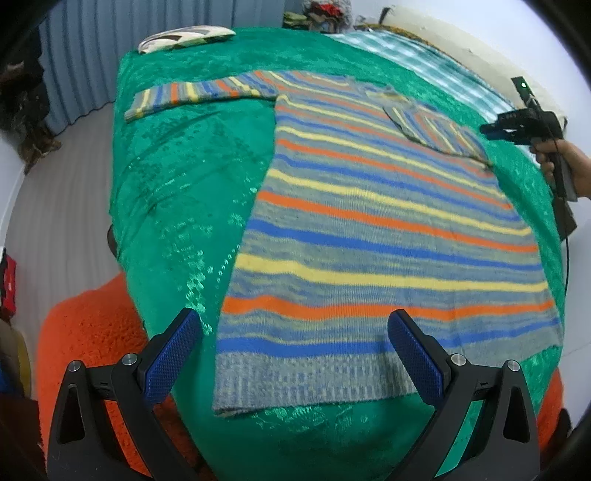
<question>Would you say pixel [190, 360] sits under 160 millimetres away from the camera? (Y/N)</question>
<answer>Y.</answer>
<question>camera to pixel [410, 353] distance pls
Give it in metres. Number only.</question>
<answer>0.079</answer>
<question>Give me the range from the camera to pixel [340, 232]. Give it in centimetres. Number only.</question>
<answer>15.6</answer>
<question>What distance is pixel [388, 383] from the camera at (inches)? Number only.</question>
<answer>4.1</answer>
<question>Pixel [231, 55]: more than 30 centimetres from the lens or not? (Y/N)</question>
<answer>Y.</answer>
